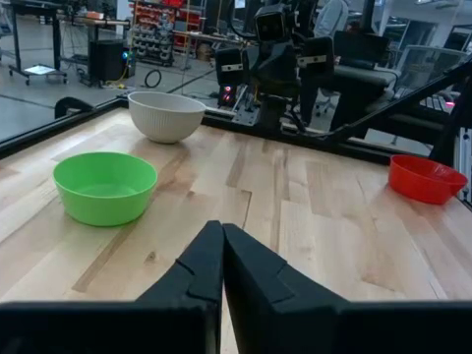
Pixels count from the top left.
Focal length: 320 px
- quick one: in the image, would the green bowl located at (105, 181) go down or up to get to the pale white bowl located at (166, 114)?
- up
- Is the green bowl located at (105, 181) narrower than 5 cm or not? Write 1 for yes and 0 for no.
- 0
